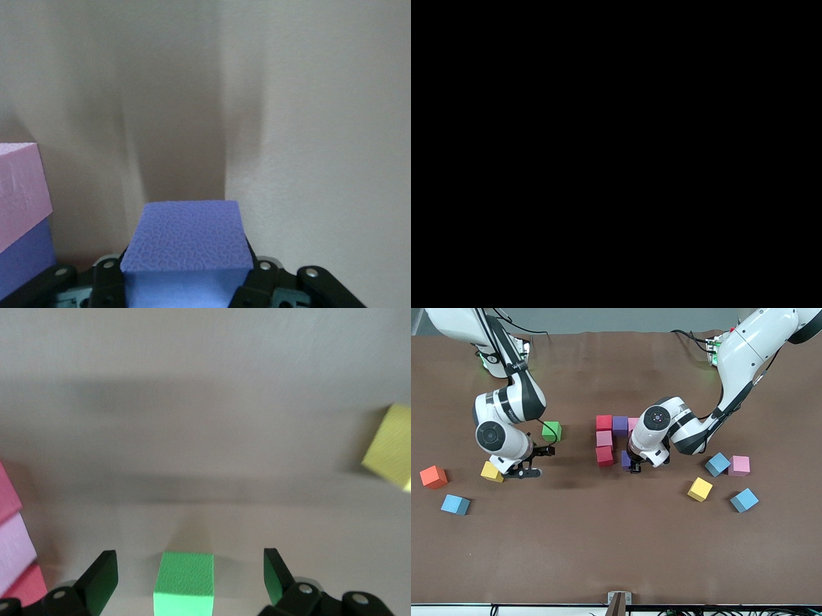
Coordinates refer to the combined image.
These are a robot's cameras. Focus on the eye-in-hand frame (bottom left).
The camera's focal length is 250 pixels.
How much further along its pointing direction must the tool tip go to reach the level of the green block at column 184, row 581?
=> 8.6 centimeters along the approach axis.
Aligning with the green block at column 184, row 581. Lateral correction? Vertical correction?
=> Shift it 1.2 centimeters to the left and 7.4 centimeters down.
